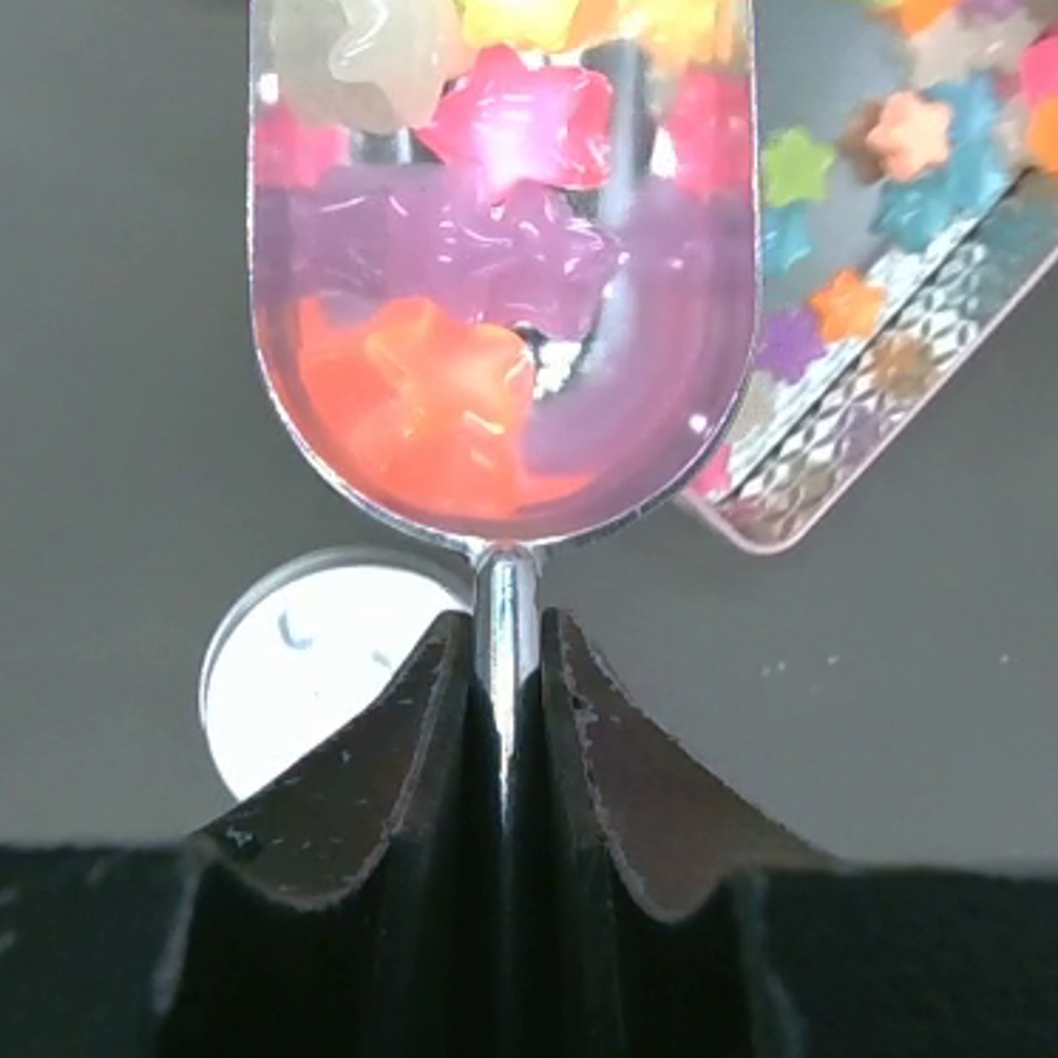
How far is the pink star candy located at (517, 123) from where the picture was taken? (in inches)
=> 4.2 inches
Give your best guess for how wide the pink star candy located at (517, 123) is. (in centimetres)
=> 1.6 centimetres
